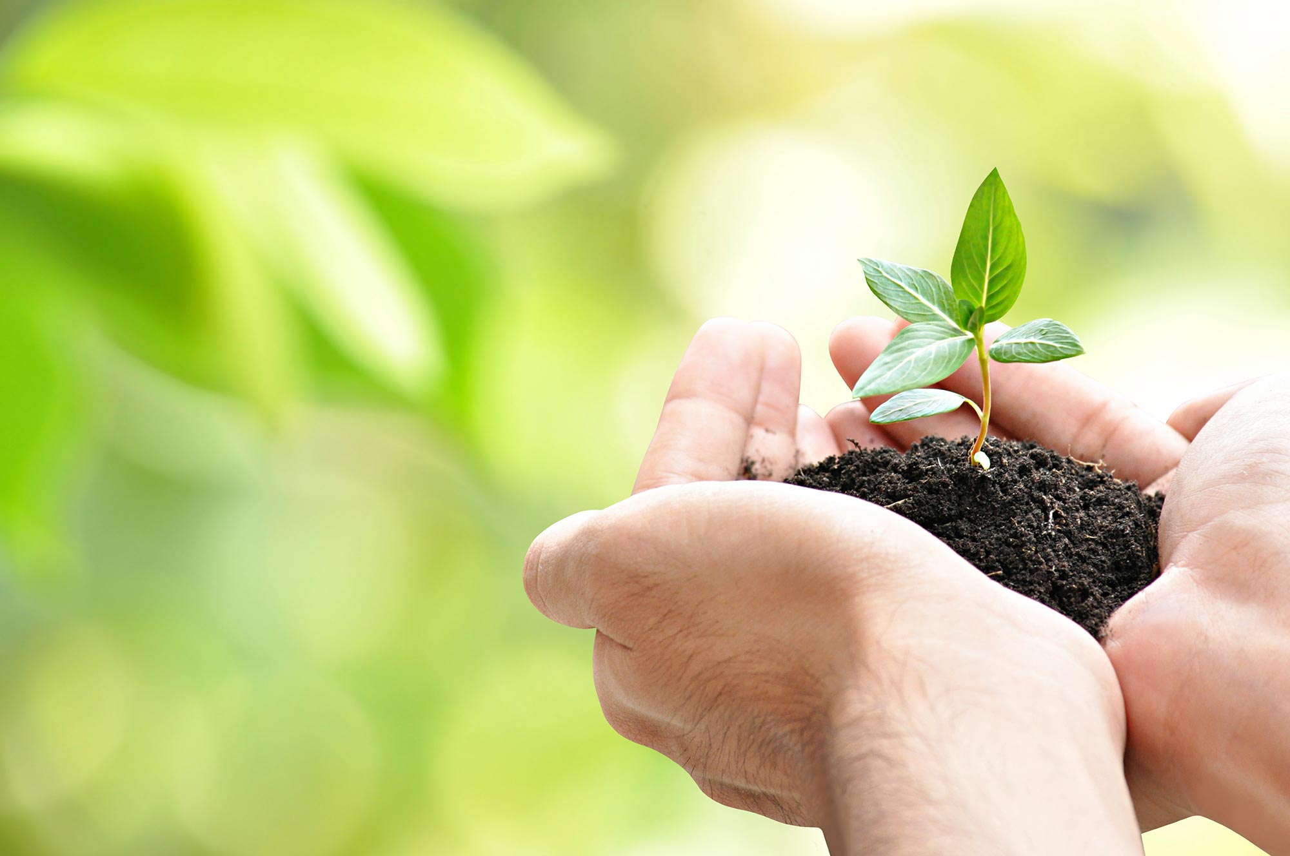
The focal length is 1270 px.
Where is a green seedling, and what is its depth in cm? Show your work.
Position in the image: (957, 318)
Edges: (905, 419), (1011, 200)
Apparent size = sqrt((1011 - 905)^2 + (419 - 200)^2) = 243 px
Physical size: about 5.6 cm
Distance from the camera = focal length * physical size / apparent size = 1270 * 5.6 / 243 = 29.3 cm
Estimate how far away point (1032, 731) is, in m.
0.240
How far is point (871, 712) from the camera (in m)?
0.246
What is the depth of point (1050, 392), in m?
0.358
